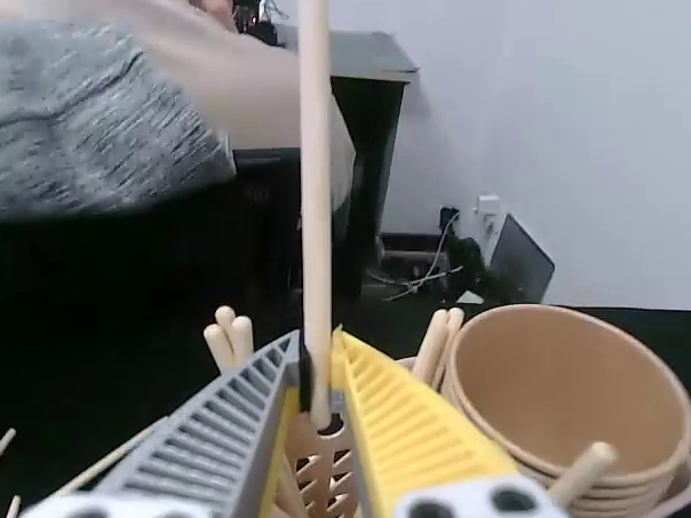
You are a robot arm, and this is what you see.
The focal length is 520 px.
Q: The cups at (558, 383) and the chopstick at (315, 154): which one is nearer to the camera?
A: Looks like the chopstick.
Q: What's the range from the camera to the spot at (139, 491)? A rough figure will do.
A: It's roughly 8cm from the lens.
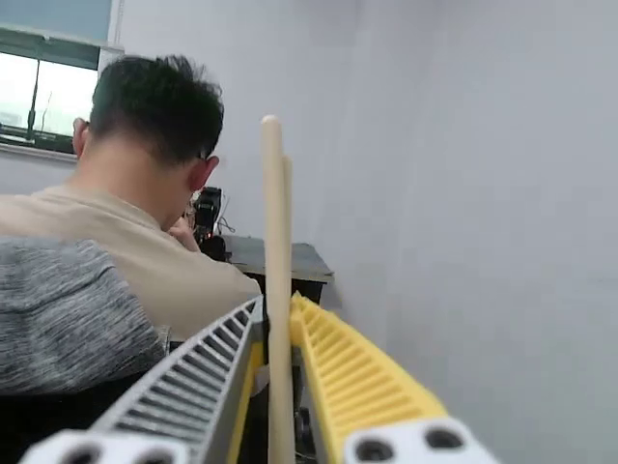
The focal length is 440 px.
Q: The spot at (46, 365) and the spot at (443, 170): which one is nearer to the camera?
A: Looks like the spot at (46, 365).
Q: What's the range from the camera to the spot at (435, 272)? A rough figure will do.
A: It's roughly 142cm from the lens.
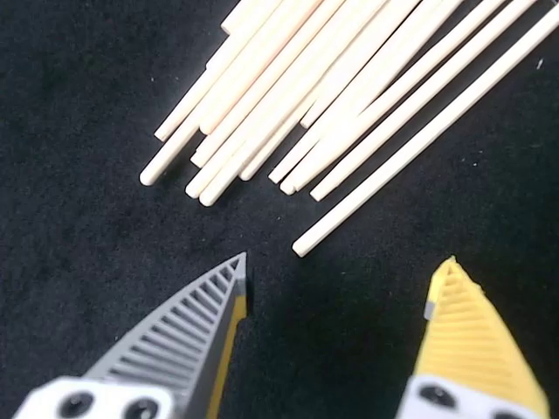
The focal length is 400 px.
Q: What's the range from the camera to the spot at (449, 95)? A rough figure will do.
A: It's roughly 15cm from the lens.
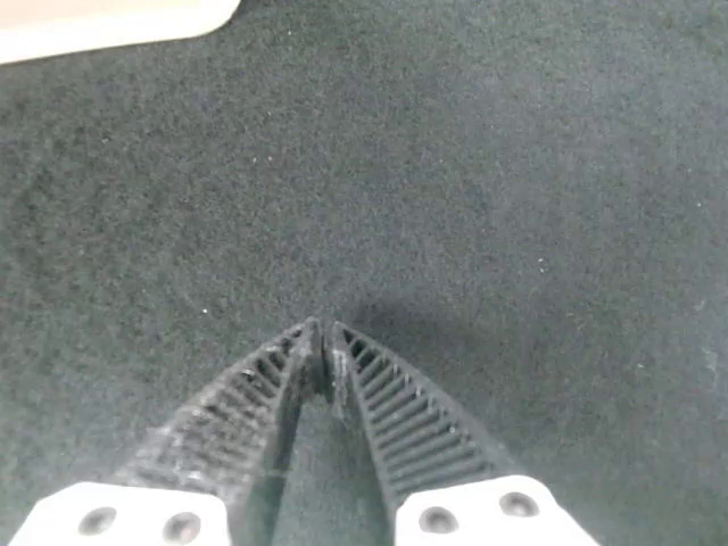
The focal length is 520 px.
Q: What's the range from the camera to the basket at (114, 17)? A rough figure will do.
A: It's roughly 14cm from the lens.
